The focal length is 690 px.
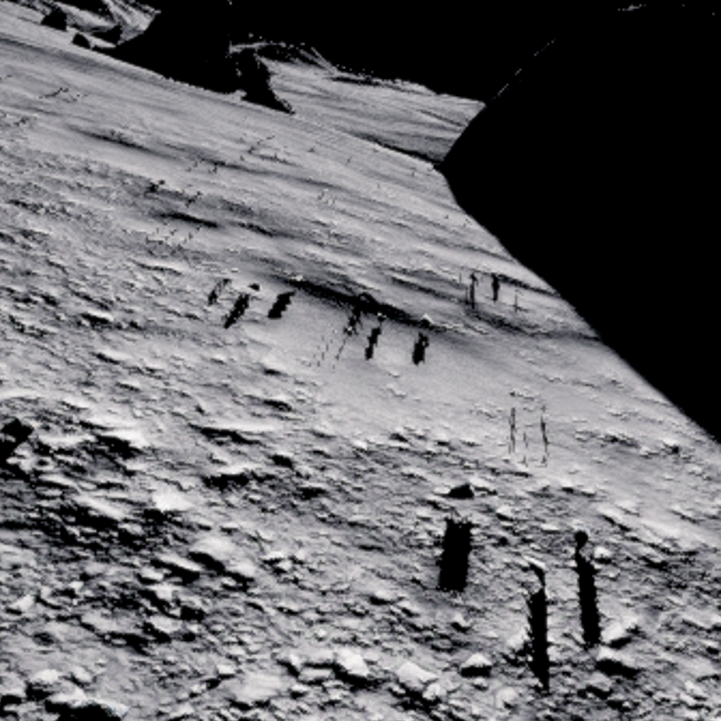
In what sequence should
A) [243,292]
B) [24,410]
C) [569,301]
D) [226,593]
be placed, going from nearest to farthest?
1. [226,593]
2. [24,410]
3. [243,292]
4. [569,301]

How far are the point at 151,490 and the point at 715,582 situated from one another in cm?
146

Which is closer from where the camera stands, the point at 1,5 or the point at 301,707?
the point at 301,707

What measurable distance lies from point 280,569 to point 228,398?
82cm

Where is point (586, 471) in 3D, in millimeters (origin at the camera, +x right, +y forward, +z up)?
(771, 2220, -378)

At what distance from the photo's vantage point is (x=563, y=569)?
1.62 metres

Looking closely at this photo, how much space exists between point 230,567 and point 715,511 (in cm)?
165

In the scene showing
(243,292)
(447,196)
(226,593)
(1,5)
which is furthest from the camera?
(1,5)

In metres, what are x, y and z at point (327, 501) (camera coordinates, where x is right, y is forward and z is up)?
(-0.07, 1.68, -0.35)

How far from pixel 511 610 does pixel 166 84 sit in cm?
1652

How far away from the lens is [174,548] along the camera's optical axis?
1387 mm

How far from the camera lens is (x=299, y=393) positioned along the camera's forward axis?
2.27m

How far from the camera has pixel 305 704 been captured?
3.58 feet

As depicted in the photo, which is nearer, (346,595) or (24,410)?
(346,595)

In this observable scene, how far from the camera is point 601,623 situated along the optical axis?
4.77 feet

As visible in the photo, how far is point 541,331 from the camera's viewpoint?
3969 mm

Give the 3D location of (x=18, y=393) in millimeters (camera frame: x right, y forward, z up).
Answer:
(-847, 1850, -93)

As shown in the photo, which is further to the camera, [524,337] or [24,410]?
[524,337]

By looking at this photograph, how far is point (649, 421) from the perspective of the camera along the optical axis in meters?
2.90

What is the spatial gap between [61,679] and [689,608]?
1372 mm

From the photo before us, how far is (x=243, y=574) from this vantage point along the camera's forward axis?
1357 millimetres

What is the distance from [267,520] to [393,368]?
129 cm

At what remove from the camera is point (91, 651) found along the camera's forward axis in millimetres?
1109
